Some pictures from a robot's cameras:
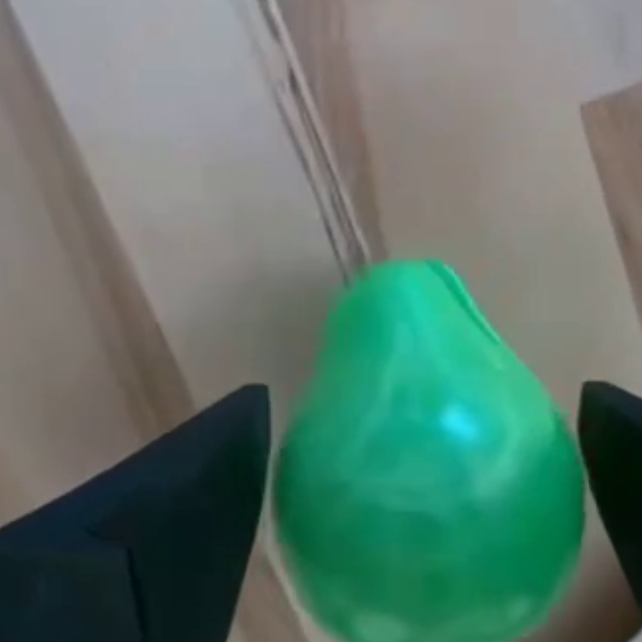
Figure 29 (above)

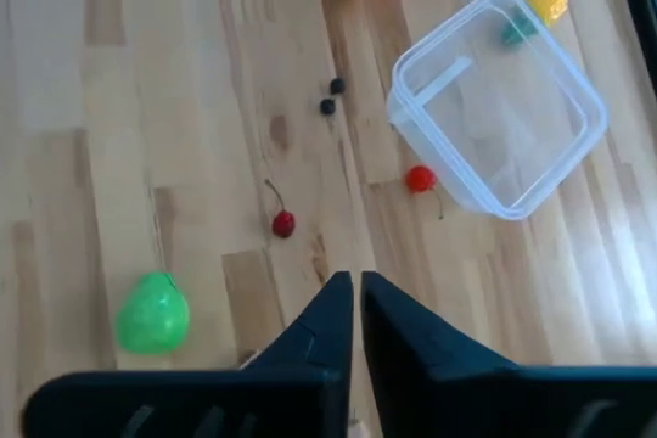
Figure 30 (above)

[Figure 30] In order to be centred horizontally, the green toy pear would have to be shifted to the right.
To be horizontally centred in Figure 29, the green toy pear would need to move left.
